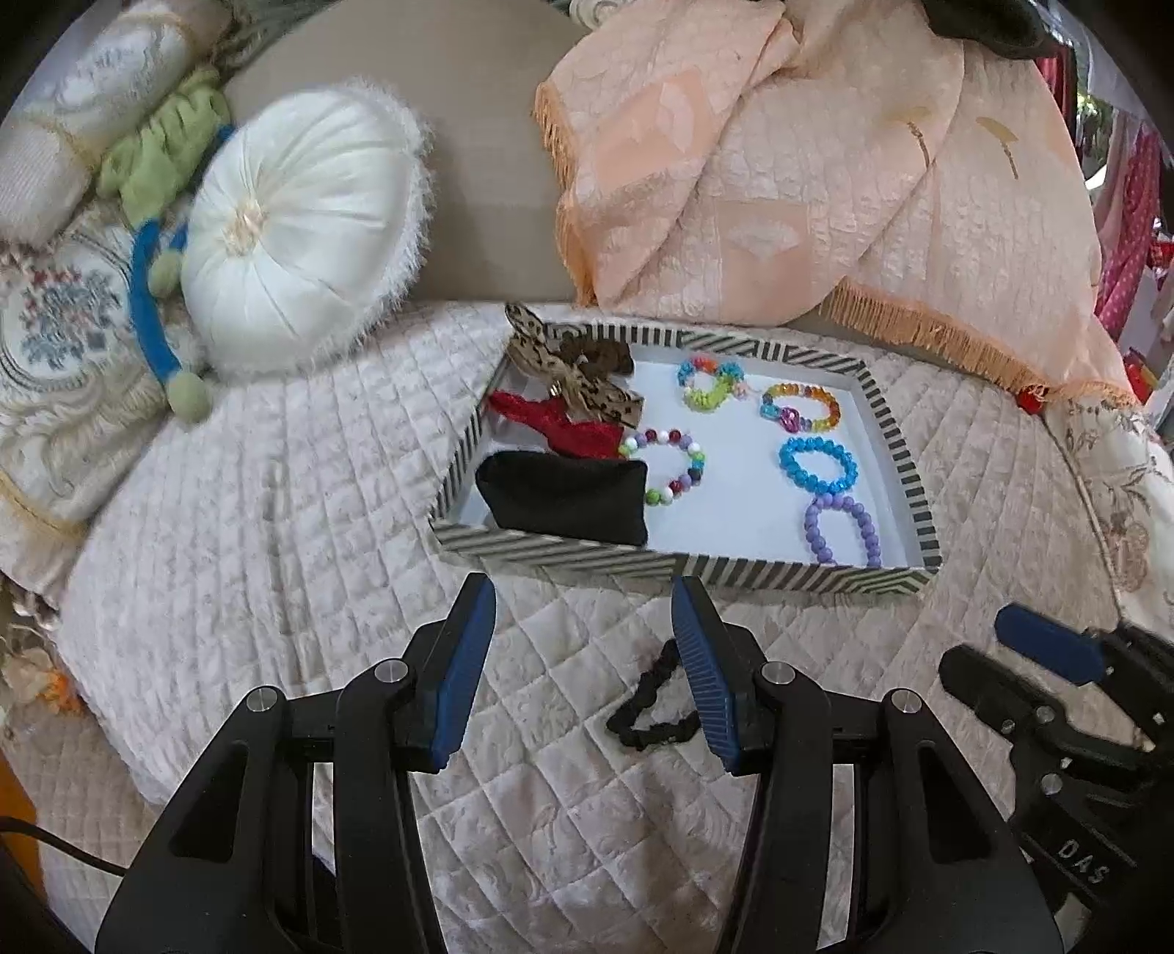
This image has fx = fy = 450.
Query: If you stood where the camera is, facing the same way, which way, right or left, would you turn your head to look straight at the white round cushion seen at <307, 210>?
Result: left
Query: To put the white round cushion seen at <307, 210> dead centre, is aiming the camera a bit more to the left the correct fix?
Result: yes
